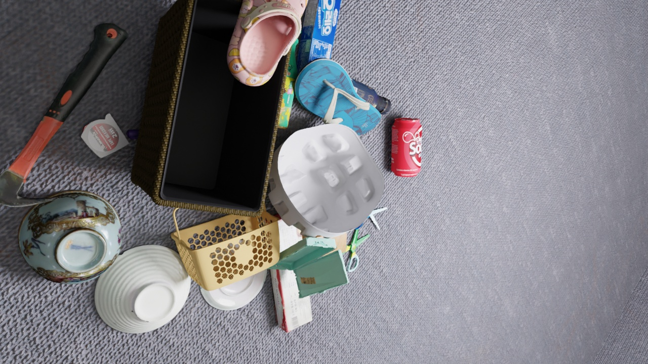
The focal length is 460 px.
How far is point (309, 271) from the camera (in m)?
0.885
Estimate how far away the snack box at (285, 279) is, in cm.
105.3
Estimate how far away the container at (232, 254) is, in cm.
89.5
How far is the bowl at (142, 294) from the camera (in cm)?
86.1
